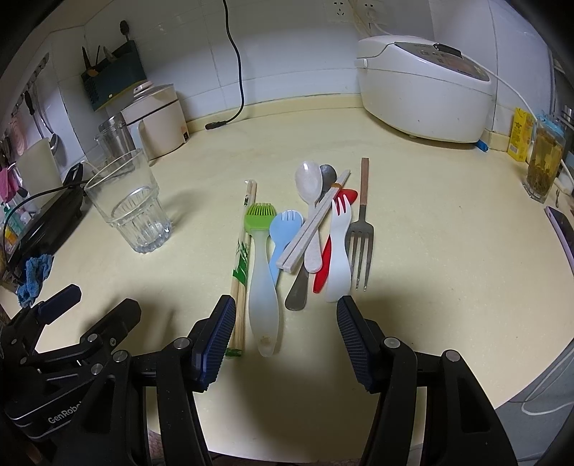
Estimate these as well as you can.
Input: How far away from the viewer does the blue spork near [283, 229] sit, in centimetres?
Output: Approximately 20.1 cm.
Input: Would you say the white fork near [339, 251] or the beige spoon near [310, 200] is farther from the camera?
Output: The beige spoon.
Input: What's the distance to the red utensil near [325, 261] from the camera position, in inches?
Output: Approximately 7.0 in.
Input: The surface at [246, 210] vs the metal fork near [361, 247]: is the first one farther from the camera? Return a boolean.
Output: True
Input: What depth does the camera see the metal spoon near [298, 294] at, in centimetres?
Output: Approximately 16.5 cm.
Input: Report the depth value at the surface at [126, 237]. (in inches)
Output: Approximately 8.5 in.
